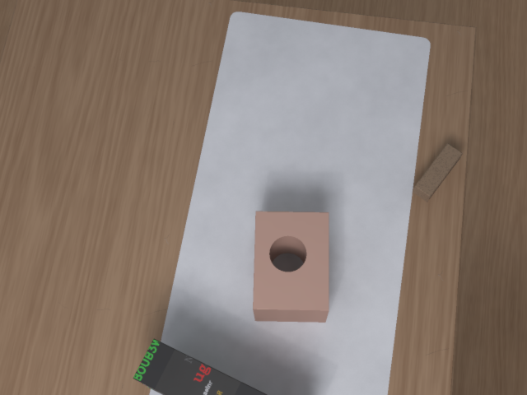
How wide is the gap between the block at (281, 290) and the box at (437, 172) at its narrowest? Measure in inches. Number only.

3.9

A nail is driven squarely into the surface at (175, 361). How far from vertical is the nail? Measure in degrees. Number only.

0

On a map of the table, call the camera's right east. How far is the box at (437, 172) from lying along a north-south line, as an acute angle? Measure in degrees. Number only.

42

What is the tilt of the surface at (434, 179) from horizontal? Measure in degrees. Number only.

0

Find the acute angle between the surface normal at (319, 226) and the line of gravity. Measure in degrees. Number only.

0

